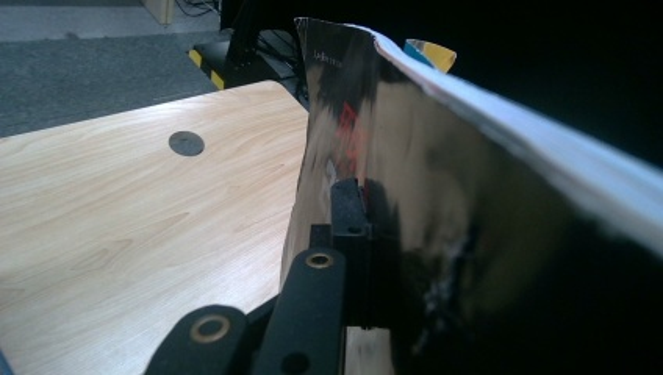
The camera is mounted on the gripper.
Question: What distance separates the point at x=157, y=180 from the camera? (Unit: centimetres) No need to be exact.
Answer: About 45 centimetres.

Question: What distance separates the point at x=16, y=242 from the camera? (Unit: centimetres) No need to be exact.
Answer: About 34 centimetres.

Question: What distance separates the point at x=13, y=216 from the camera? (Unit: centimetres) No need to be exact.
Answer: About 35 centimetres.

Question: What distance separates the point at x=280, y=24 from the camera? (Unit: centimetres) No need to be exact.
Answer: About 162 centimetres.

